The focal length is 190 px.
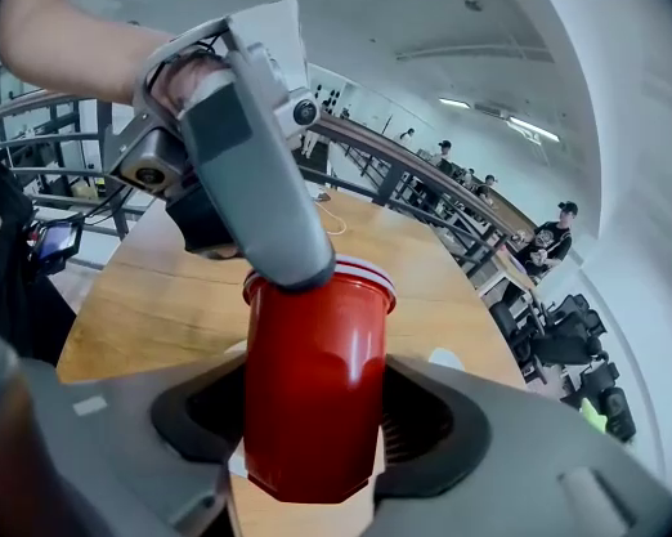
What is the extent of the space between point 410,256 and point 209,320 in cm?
54.7

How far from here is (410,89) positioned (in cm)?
432.4

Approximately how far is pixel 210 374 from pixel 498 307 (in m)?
2.08

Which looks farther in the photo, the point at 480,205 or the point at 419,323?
the point at 480,205

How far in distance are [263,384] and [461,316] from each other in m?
0.58

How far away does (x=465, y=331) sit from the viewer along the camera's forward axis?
0.45 meters

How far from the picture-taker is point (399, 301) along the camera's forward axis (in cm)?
41.4

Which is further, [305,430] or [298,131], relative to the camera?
[298,131]

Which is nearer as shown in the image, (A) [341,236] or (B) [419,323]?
(B) [419,323]

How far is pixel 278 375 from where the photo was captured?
6.6 centimetres

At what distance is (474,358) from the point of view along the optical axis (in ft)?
1.30

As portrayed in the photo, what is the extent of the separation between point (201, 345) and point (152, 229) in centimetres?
23.1

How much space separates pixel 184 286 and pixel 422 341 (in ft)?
1.40

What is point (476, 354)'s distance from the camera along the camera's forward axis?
0.41 m

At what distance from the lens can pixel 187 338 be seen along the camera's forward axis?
19.0 cm

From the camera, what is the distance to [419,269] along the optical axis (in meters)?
0.55

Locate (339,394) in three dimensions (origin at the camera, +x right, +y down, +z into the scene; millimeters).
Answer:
(2, 48, 67)

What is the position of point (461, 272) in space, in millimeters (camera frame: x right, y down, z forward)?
(502, 18, 712)

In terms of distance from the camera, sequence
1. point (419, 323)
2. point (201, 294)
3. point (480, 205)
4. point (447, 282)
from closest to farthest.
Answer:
point (201, 294) → point (419, 323) → point (447, 282) → point (480, 205)

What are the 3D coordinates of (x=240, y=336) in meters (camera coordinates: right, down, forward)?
(-0.121, 0.089, 0.225)

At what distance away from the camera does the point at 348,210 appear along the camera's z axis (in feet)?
2.01

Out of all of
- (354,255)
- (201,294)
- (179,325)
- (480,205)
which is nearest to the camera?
(179,325)

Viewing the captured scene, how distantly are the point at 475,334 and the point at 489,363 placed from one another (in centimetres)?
8.8
